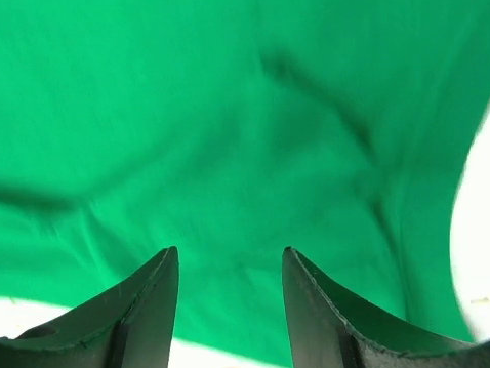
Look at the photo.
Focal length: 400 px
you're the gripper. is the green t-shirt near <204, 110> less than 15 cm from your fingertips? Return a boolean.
True
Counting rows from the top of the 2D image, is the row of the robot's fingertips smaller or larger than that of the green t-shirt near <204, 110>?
Larger
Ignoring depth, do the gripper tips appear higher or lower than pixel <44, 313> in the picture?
Higher
